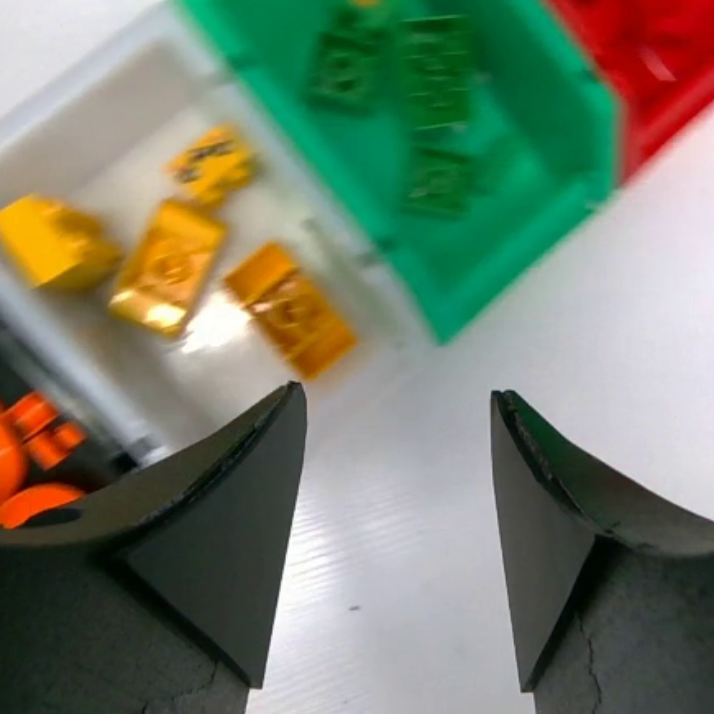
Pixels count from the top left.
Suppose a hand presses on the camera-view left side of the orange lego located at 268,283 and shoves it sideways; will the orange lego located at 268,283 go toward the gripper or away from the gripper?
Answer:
Toward the gripper.
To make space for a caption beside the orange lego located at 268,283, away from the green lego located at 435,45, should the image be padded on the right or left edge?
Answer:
Left.
